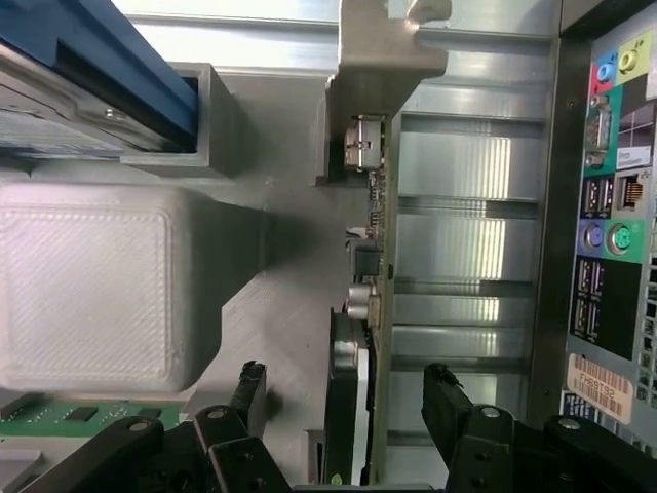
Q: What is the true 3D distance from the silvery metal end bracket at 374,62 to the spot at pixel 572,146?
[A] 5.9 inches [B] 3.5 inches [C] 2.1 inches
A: [A]
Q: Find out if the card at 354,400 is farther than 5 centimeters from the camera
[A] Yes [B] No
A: [A]
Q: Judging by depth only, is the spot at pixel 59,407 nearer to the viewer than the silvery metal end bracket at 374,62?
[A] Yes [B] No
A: [B]
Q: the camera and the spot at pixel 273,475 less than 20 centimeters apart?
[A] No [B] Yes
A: [B]
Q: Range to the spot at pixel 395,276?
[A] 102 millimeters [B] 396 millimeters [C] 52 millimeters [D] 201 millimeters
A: [D]
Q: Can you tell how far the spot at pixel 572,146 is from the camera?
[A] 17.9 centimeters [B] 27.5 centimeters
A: [A]
